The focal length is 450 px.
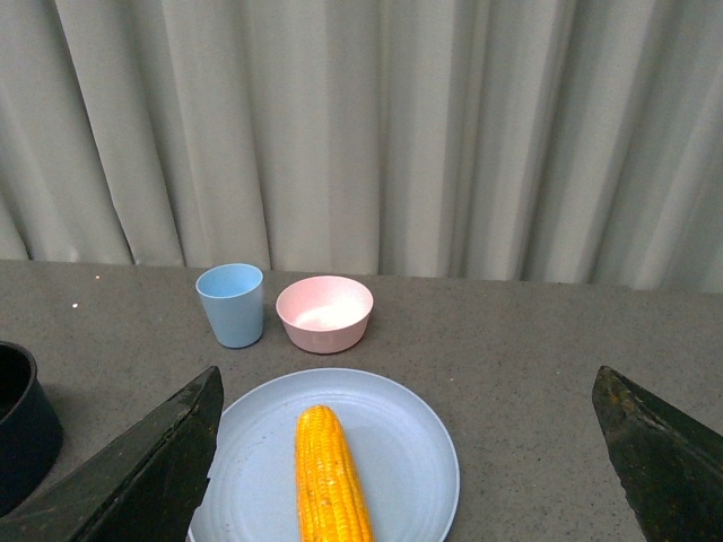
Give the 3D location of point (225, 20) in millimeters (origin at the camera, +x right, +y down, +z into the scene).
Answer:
(-162, -304, 530)

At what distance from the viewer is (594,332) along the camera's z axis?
57.8 centimetres

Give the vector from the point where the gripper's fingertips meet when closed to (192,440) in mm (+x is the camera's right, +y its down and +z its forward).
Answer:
(-40, 8, -17)

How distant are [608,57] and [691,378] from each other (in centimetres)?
39.2

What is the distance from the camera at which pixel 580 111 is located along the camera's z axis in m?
0.591

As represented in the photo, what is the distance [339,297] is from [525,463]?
1.015 feet

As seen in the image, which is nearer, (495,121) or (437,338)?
(437,338)

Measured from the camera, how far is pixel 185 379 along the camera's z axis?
50.8cm

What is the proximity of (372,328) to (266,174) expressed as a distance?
270 millimetres

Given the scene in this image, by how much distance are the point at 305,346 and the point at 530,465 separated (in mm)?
273

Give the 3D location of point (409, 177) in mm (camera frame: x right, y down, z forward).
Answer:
(68, -141, 641)

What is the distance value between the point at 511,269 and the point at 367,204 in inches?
9.67

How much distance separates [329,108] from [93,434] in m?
0.452

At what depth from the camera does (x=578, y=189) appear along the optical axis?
2.059 ft

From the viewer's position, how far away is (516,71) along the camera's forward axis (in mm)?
565

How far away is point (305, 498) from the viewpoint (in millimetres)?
332

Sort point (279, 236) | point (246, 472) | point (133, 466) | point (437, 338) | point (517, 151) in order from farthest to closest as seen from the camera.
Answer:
1. point (279, 236)
2. point (517, 151)
3. point (437, 338)
4. point (246, 472)
5. point (133, 466)

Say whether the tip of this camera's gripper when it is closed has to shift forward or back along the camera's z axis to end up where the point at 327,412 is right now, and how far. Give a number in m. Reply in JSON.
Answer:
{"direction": "forward", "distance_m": 0.305}

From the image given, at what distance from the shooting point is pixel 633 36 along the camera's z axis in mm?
520

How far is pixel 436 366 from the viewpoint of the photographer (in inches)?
20.61

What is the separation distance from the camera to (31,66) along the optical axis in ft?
1.858

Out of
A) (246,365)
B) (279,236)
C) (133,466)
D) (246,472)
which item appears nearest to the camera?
(133,466)

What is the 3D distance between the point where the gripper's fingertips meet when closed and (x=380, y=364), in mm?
434

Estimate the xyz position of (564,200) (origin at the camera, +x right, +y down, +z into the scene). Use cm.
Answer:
(29.3, -11.0, 64.8)

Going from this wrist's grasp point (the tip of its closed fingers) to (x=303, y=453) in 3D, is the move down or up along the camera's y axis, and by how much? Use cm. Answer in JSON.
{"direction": "down", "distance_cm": 12.4}

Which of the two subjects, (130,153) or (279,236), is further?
(279,236)

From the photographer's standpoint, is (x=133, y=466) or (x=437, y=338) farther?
(x=437, y=338)
